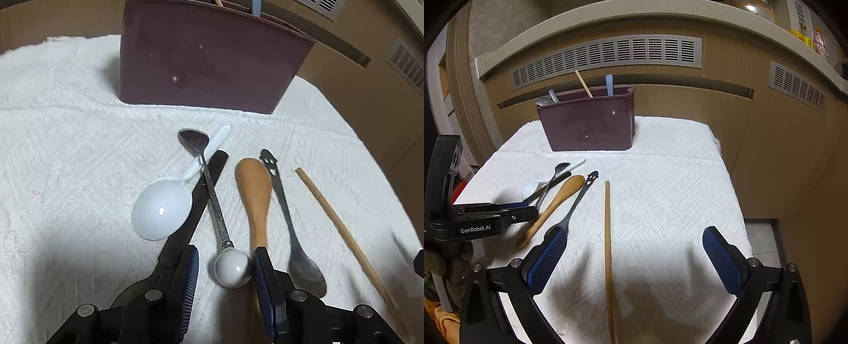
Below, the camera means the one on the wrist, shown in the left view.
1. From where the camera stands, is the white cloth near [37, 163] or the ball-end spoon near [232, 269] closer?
The ball-end spoon is the nearer one.
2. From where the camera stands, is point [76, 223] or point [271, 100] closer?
Point [76, 223] is the nearer one.
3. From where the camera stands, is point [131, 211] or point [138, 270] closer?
Point [138, 270] is the nearer one.
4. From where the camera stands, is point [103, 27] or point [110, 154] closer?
Point [110, 154] is the nearer one.
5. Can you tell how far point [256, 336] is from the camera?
The depth is 9.9 cm.
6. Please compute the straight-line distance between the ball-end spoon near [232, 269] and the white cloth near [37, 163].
My estimate is 15.3 cm.
